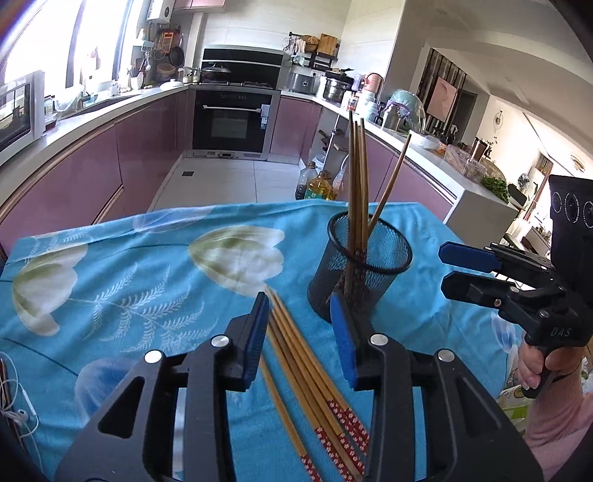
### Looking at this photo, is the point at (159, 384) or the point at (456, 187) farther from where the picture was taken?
The point at (456, 187) is further.

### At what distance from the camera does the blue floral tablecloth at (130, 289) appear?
20.2 centimeters or so.

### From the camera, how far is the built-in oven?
203.0 centimeters.

